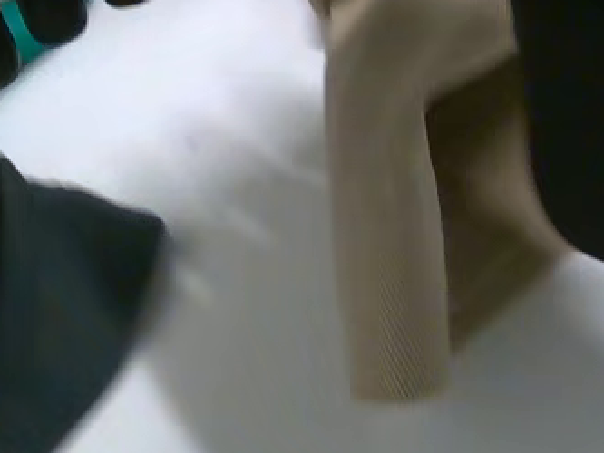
From the spot at column 298, row 404, how far is the spot at column 287, row 299?
A) 0.020 metres
B) 0.039 metres
C) 0.010 metres
=> B) 0.039 metres
Depth of the spot at column 229, row 318 from the viewer?
A) 0.260 metres
B) 0.127 metres
C) 0.062 metres
=> A) 0.260 metres
Give an estimate of the distance between the spot at column 229, row 318 and the spot at column 289, row 327.
A) 0.011 metres
B) 0.048 metres
C) 0.023 metres
=> C) 0.023 metres
please estimate depth for the spot at column 298, row 404
A) 0.110 metres
B) 0.051 metres
C) 0.238 metres
=> C) 0.238 metres
Can you tell how far the spot at column 287, row 299 is from the camera?
A) 0.130 metres
B) 0.259 metres
=> B) 0.259 metres
Is the spot at column 289, row 327 more distant from the camera than 0.18 metres?
A) No
B) Yes
=> B) Yes
